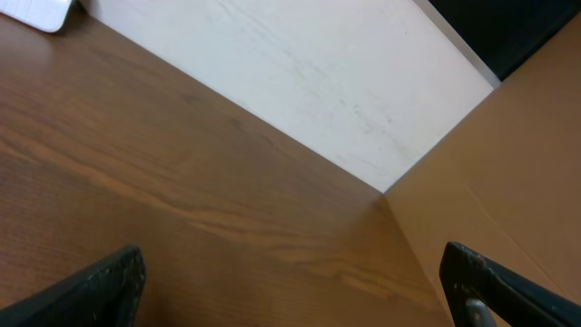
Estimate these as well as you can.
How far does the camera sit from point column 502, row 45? Approximately 23.8 inches.
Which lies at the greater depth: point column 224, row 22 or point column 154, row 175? Point column 224, row 22.
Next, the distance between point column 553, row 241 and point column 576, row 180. Approximately 4.1 inches.
